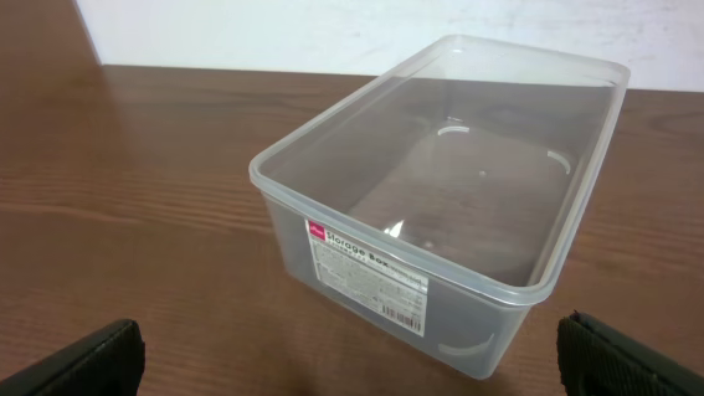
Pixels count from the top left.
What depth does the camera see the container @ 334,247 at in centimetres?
23.0 centimeters
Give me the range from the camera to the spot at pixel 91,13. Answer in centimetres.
62.7 centimeters
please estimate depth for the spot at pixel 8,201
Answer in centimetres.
40.0 centimeters
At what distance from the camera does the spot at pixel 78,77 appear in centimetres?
63.7 centimeters
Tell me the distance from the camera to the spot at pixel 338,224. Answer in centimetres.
21.3 centimeters
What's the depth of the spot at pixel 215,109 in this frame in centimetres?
53.9 centimeters
